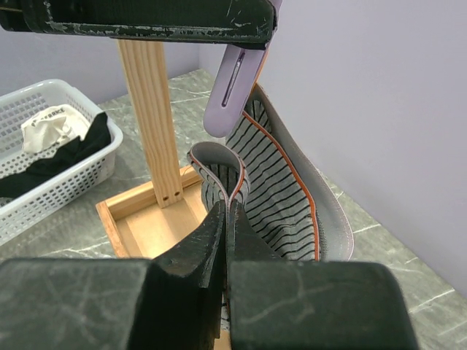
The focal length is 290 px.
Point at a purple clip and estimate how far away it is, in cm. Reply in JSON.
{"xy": [241, 65], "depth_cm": 12.0}
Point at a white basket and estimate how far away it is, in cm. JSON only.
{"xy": [20, 105], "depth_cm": 56.4}
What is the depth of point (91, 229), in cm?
50.1
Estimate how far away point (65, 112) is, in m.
0.58
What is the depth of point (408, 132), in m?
0.43
